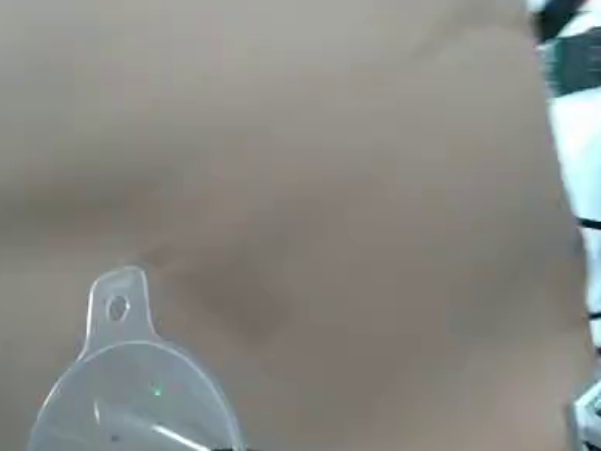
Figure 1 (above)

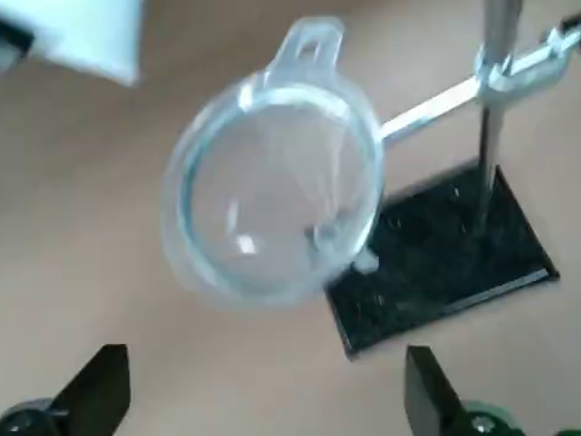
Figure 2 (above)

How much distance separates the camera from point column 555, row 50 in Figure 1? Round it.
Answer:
~36 centimeters
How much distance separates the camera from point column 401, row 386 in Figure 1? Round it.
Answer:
~35 centimeters
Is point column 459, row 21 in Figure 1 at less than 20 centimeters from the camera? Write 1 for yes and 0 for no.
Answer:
0
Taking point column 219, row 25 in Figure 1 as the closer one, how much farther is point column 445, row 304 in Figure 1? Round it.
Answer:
~9 centimeters
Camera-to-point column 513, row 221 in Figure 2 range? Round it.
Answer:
~43 centimeters
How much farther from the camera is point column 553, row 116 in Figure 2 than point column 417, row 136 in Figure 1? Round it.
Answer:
12 centimeters
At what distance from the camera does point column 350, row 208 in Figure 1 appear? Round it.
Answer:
~31 centimeters
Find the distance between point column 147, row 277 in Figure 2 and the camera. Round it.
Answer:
~56 centimeters
